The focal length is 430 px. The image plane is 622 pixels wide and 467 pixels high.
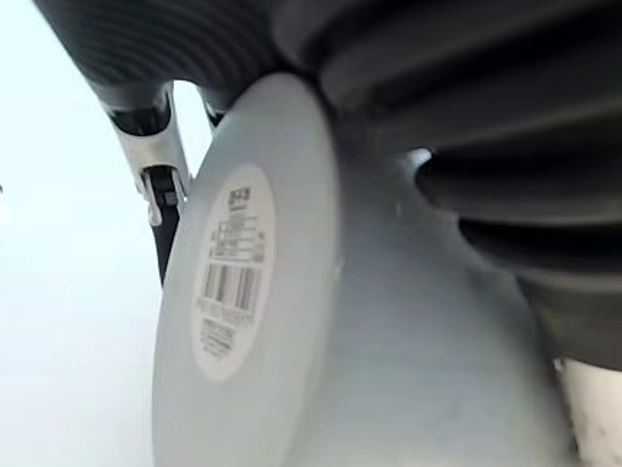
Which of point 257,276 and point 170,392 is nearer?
point 257,276

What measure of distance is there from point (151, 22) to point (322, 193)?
42mm

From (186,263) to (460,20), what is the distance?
0.08m

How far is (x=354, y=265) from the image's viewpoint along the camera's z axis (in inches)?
2.52

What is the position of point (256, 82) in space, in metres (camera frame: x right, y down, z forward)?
(-0.010, -0.029, 0.088)

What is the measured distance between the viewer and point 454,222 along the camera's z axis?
0.07 metres

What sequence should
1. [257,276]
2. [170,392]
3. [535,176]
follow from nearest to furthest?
[535,176], [257,276], [170,392]

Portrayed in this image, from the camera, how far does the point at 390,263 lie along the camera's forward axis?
6.6cm

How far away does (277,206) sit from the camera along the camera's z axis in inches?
2.91

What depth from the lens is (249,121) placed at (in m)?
0.09

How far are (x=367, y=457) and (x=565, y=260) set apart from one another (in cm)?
4.1

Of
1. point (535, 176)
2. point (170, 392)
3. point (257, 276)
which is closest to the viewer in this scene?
point (535, 176)

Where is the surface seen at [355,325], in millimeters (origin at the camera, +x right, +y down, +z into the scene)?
(7, 14, 64)

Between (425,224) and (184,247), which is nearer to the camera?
(425,224)

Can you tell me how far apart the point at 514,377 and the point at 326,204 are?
0.150ft

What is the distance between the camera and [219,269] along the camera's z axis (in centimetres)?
8.8

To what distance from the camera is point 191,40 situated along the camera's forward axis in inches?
3.20

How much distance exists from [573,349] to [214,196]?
0.245ft

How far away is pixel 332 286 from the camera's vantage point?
6.3 centimetres

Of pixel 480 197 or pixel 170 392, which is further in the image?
pixel 170 392

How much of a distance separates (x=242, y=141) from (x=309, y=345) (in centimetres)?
4.4

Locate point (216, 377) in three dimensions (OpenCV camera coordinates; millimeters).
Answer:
(-18, 27, 84)

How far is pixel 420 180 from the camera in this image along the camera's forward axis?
0.07 m
